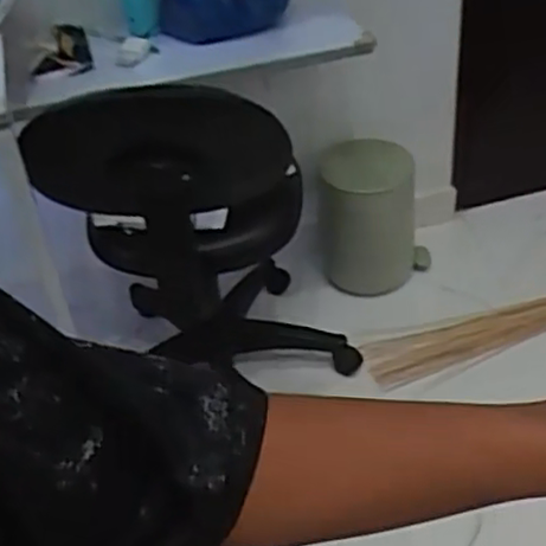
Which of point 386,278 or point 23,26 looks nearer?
point 23,26

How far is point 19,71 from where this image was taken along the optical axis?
1451 mm

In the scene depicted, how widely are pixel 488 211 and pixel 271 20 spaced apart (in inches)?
36.60

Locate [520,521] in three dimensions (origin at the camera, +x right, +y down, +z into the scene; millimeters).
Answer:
(399, 401, 1272)

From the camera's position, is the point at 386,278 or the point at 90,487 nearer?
the point at 90,487

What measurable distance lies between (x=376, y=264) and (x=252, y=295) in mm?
315

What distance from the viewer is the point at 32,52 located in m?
1.476

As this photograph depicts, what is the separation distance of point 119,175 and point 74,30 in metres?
0.518

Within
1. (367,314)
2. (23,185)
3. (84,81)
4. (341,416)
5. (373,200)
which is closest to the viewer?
(341,416)

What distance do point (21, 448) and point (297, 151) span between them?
1591mm

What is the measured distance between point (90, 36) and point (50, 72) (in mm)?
141

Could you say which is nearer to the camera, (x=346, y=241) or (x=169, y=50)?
(x=169, y=50)

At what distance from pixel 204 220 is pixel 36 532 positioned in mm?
1108

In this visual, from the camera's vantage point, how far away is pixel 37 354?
326mm

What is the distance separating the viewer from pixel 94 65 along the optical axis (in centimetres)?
146.8

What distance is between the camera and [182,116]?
108.7cm

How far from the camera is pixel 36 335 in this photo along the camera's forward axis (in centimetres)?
32.4

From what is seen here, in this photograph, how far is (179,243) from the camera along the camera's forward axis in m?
1.475

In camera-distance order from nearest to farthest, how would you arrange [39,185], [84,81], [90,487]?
[90,487], [39,185], [84,81]

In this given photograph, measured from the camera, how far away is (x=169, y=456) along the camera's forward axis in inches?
13.99

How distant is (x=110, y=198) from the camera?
1.230m

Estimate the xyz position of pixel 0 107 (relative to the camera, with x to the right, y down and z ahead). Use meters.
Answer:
(-0.346, -0.211, 1.043)

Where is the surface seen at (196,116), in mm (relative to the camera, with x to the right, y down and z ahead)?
(-103, -210, 1090)
